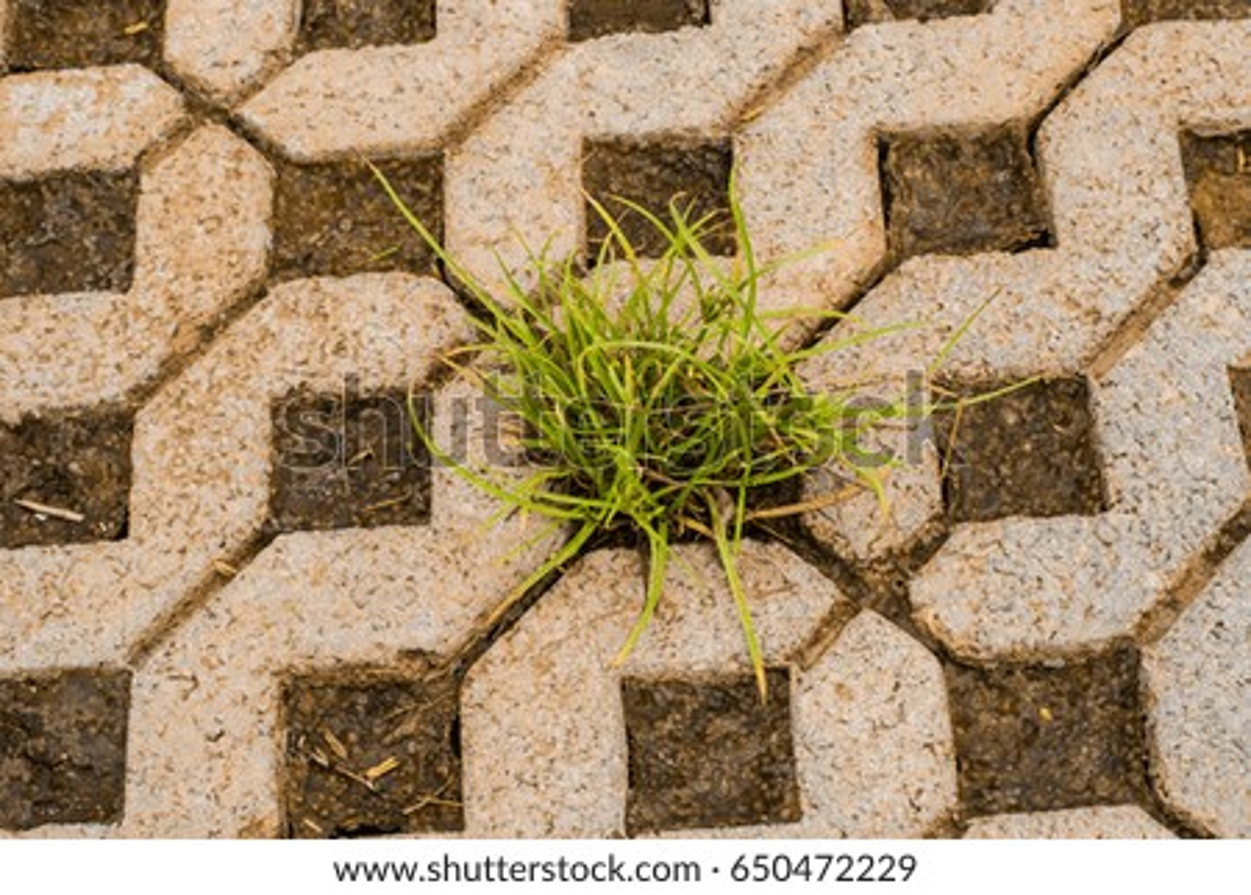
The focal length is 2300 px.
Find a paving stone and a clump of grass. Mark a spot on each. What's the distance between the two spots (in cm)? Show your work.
Paving stone: at (701, 637), depth ≈ 113.1 cm
Clump of grass: at (657, 398), depth ≈ 111.4 cm
Offset in the image plane ≈ 11.9 cm
Depth offset = 113.1 − 111.4 = 1.7 cm
Distance = √(offset in the image plane² + depth offset²) = √(11.9² + 1.7²) = 12.0 cm
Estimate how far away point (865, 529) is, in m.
1.141
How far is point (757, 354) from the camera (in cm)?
110.5
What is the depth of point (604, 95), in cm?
122.2
